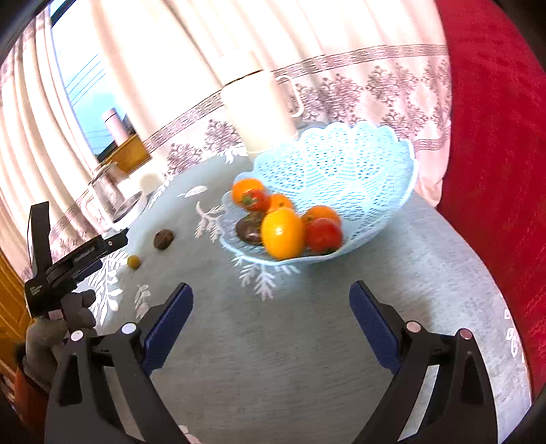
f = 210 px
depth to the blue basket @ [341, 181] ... 26 cm
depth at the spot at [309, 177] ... 28 cm
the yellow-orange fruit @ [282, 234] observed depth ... 16 cm
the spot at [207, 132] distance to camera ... 62 cm
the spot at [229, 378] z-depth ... 13 cm
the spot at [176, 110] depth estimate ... 56 cm
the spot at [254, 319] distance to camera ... 17 cm
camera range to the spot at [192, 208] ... 38 cm
